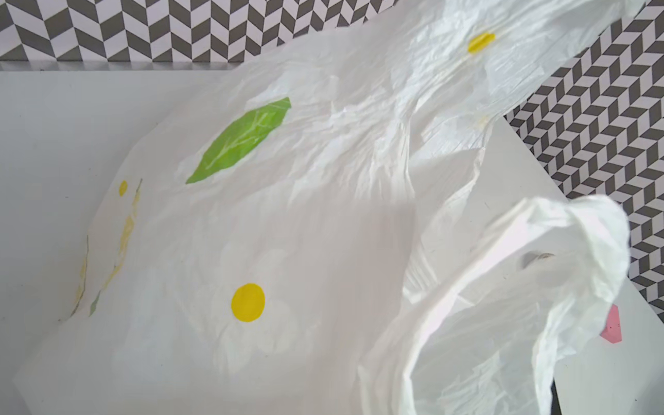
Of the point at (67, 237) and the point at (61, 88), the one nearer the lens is the point at (67, 237).
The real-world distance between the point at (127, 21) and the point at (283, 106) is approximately 0.378 m.
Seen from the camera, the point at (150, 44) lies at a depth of 0.481 m.
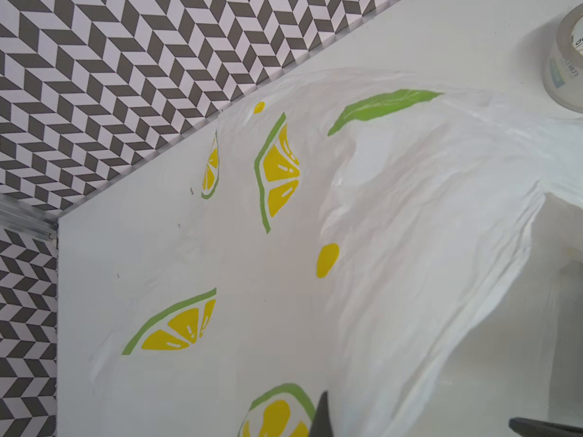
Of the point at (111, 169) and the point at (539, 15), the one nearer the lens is the point at (539, 15).
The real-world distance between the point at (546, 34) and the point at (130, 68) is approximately 0.537 m.
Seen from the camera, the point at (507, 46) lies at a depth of 0.369 m.
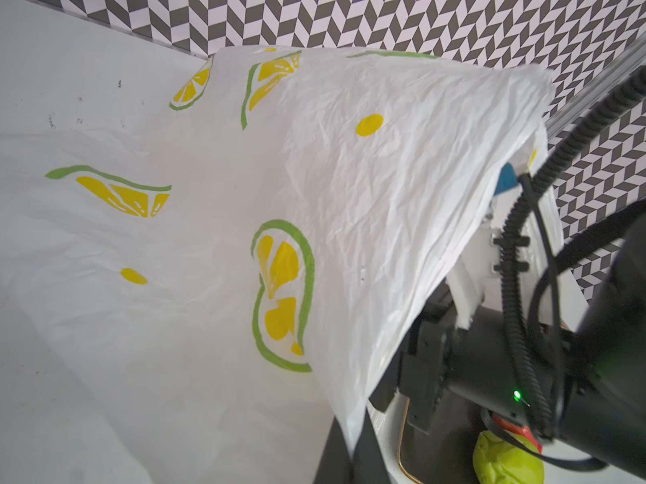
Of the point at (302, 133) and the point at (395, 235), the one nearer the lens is the point at (395, 235).
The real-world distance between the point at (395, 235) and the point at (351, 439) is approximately 0.060 m.
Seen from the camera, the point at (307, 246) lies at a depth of 0.108 m.
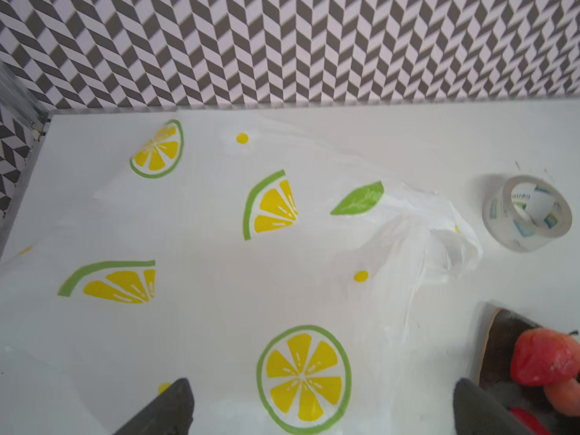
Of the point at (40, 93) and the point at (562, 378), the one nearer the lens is the point at (562, 378).
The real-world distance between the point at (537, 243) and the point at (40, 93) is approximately 0.825 m.
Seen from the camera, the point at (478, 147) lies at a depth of 0.491 m.
